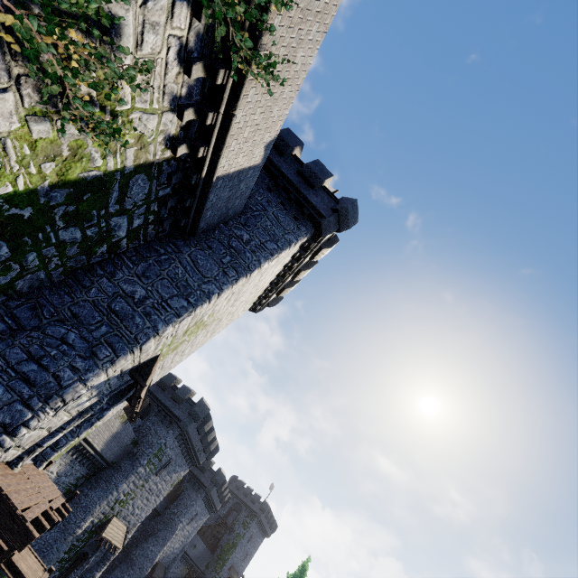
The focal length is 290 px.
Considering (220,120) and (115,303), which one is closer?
(220,120)

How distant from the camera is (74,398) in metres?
7.77

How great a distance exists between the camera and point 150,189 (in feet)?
26.8

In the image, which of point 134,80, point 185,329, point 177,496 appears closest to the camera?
point 134,80

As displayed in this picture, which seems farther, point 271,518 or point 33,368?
point 271,518

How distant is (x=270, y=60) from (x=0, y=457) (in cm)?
1126

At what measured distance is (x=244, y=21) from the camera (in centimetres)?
564

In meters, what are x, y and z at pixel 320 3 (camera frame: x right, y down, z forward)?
(0.70, -6.45, 6.52)

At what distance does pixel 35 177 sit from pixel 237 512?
77569mm

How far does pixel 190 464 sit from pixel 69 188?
3735cm

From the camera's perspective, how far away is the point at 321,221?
14602 millimetres

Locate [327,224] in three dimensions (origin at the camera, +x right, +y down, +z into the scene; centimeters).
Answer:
(198, -333, 1491)

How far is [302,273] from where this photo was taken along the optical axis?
19516 millimetres

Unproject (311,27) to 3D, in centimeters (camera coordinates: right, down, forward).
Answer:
(53, -626, 692)

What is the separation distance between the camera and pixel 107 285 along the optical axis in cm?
899

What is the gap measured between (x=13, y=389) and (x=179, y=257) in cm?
573

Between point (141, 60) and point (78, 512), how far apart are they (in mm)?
31907

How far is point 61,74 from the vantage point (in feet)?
13.9

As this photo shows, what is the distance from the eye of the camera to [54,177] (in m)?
5.85

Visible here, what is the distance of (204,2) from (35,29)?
110 inches

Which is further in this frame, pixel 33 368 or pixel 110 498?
pixel 110 498

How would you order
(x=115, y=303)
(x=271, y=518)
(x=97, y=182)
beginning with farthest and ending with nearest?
(x=271, y=518) → (x=115, y=303) → (x=97, y=182)

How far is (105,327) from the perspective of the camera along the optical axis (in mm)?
8422
